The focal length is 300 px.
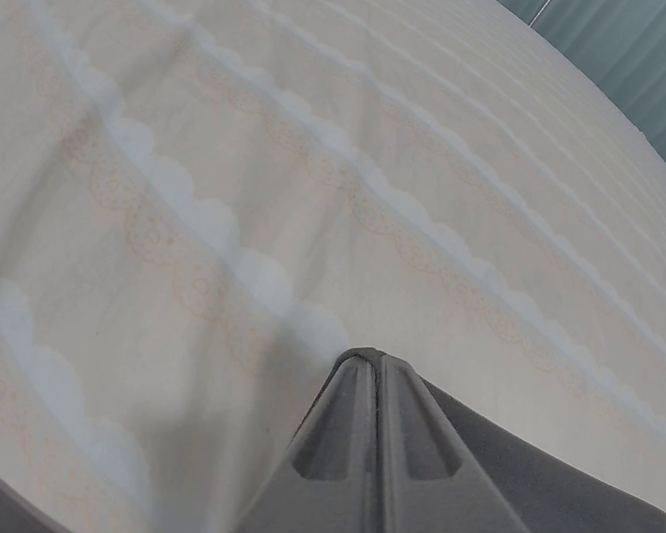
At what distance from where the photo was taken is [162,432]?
0.276 feet

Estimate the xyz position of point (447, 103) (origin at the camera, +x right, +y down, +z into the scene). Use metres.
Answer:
(0.090, -0.129, 0.206)

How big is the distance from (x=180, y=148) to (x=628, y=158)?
0.669 meters

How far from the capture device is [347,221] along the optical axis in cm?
13.4

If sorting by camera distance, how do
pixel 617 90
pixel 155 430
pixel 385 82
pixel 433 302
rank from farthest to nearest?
pixel 617 90, pixel 385 82, pixel 433 302, pixel 155 430

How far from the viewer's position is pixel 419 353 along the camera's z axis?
120 millimetres

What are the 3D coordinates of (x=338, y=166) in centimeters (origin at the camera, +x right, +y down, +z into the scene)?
(0.2, -4.9, 14.3)

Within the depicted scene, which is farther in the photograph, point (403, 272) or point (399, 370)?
point (403, 272)

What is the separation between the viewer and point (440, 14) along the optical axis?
1.072 ft

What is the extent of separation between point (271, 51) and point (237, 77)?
0.134ft

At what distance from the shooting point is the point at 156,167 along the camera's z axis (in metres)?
0.114

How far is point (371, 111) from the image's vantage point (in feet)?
0.556

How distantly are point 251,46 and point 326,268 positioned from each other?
0.509ft

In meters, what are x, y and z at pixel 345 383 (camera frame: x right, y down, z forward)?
(0.003, 0.033, 0.085)

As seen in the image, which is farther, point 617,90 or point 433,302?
point 617,90

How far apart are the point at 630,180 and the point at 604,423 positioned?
1.320ft

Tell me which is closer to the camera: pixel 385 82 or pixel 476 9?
pixel 385 82

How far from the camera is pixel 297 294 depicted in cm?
11.4

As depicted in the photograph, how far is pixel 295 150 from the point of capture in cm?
14.0

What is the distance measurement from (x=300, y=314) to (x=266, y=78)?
0.134 m

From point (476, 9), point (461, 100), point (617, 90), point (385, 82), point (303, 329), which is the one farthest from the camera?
point (617, 90)

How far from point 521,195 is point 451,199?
7.3 centimetres

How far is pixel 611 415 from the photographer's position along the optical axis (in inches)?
5.25
